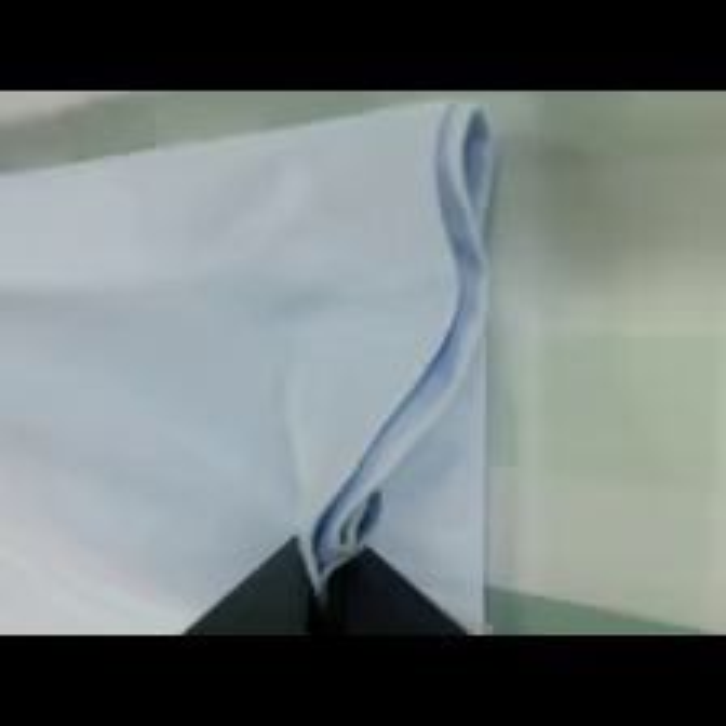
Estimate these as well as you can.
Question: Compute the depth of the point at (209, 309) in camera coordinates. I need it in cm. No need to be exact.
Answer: approximately 23 centimeters

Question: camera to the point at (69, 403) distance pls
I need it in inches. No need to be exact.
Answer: approximately 11 inches

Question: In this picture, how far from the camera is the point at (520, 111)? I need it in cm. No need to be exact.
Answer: approximately 16 centimeters

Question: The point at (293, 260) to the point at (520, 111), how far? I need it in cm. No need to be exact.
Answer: approximately 7 centimeters

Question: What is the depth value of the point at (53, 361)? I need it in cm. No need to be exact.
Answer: approximately 27 centimeters

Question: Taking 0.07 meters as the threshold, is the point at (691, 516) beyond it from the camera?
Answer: yes

